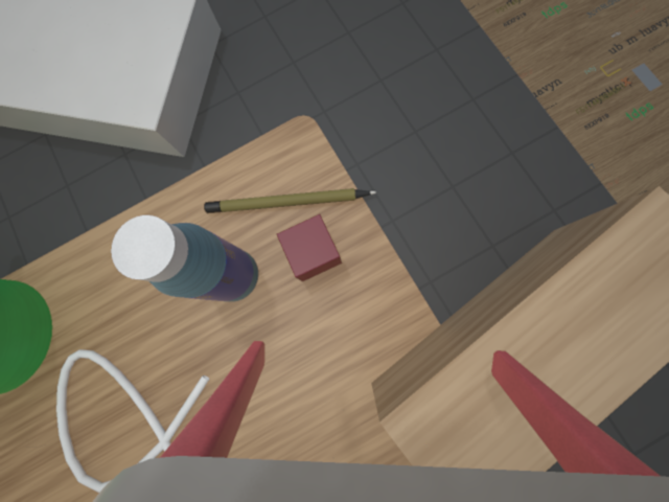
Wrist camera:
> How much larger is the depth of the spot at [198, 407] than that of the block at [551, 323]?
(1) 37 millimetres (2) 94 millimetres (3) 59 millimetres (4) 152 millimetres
2
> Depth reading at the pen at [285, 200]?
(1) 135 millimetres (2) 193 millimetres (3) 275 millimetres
3
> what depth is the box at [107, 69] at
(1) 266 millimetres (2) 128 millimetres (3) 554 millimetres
1
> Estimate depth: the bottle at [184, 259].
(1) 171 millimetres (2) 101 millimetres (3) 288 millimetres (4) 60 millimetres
1
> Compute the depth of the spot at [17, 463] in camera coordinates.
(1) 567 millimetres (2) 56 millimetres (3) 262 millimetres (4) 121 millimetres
3
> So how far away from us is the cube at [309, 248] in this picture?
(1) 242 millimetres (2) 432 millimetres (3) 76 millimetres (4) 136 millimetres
1
